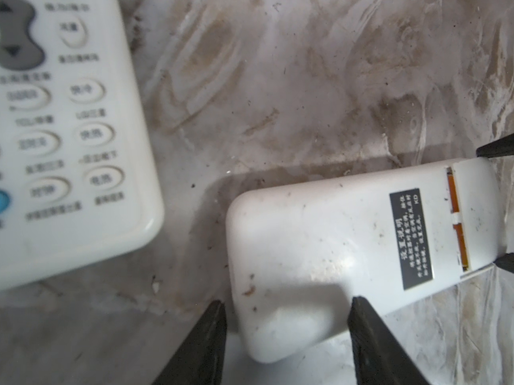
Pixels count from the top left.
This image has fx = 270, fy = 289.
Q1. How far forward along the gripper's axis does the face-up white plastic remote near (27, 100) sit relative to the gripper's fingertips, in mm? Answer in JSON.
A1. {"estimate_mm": 7}

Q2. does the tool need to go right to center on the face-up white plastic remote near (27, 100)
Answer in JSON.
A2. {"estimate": false}

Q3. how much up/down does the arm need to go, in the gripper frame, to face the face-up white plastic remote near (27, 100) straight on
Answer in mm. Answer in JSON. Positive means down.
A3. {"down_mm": -71}

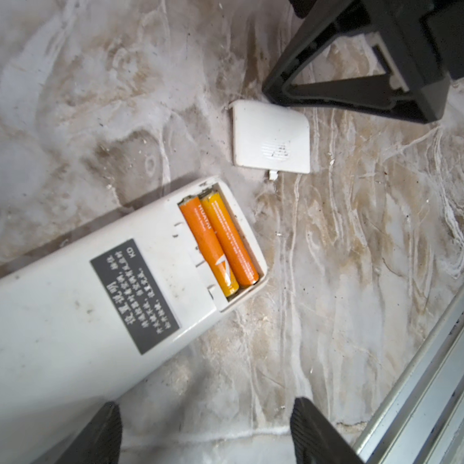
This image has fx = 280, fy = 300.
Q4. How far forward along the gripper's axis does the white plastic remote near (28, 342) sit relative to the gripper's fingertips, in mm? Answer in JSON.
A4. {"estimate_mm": 9}

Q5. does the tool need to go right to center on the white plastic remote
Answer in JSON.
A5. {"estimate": false}

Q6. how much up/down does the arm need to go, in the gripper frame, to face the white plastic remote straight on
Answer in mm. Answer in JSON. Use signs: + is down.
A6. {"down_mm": -25}

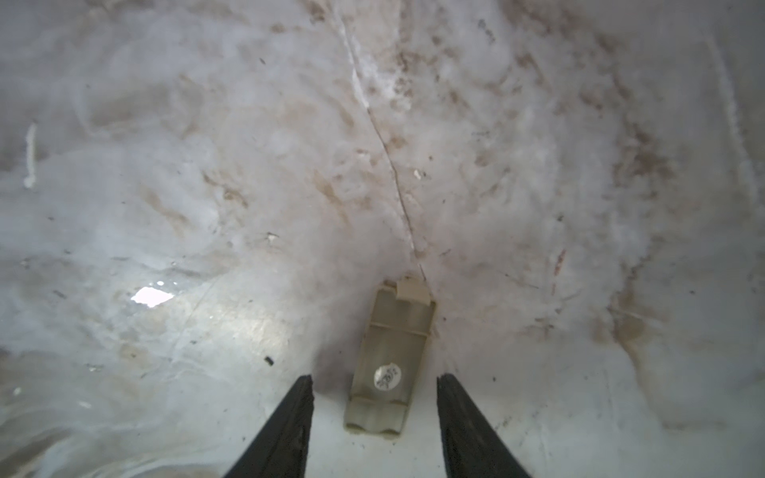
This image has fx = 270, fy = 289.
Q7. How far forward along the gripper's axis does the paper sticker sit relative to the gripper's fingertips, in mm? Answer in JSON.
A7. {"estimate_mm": 5}

